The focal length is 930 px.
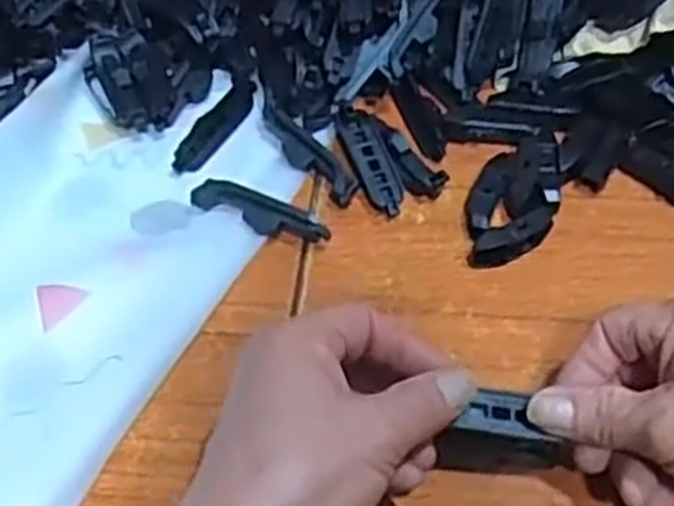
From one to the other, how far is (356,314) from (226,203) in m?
0.15

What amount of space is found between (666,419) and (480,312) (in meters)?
0.14

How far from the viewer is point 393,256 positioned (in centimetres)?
47.1

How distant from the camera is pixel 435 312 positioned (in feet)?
1.48

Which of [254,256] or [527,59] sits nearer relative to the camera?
[254,256]

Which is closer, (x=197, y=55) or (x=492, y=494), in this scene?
(x=492, y=494)

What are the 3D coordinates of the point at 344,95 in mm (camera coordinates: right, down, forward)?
(4, -89, 525)

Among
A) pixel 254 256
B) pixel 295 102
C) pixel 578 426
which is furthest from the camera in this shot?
pixel 295 102

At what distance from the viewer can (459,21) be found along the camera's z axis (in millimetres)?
540

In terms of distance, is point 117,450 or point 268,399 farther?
point 117,450

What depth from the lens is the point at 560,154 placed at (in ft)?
1.62

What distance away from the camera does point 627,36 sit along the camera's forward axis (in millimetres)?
522

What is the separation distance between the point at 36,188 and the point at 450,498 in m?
0.27

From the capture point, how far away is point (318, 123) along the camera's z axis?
20.47 inches

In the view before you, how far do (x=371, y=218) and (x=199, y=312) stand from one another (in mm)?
103

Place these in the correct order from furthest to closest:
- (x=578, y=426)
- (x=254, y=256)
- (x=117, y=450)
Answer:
(x=254, y=256) > (x=117, y=450) > (x=578, y=426)

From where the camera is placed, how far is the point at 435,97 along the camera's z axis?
0.54m

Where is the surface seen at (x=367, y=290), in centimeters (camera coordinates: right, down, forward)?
(1.5, 1.8, 46.0)

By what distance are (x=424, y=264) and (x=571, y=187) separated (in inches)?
3.80

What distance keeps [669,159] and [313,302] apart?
20.5 cm

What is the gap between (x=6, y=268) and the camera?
0.45 meters

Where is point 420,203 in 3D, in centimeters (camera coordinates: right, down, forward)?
(4.4, -2.6, 49.3)

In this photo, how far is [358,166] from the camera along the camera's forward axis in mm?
495
